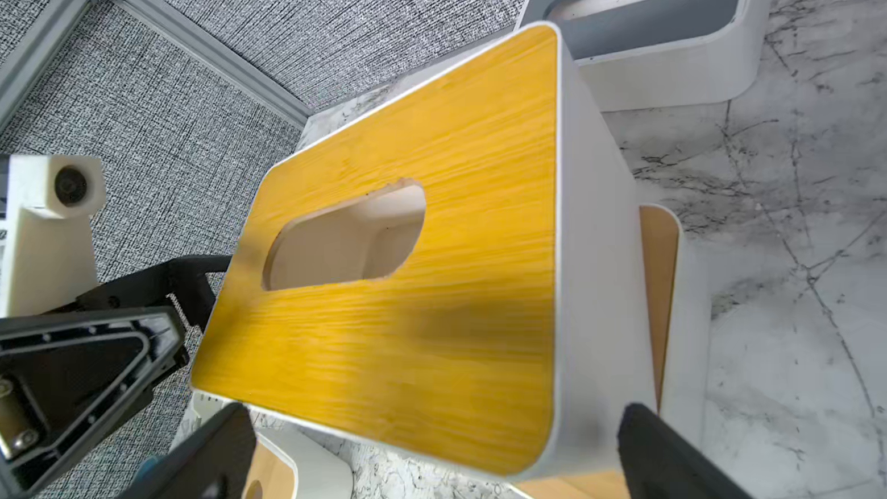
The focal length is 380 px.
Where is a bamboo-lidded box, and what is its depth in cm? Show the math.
Pixel: (430, 318)
Edge pixels: (407, 450), (517, 31)
Span in the image = √((517 - 407)² + (450 - 31)²) = 433 px
Real span ≈ 12.4 cm
Depth = focal length × real span / span in the image = 380 × 12.4 / 433 = 10.9 cm
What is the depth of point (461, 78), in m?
0.142
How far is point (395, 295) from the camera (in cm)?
11.9
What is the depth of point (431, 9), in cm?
52.4
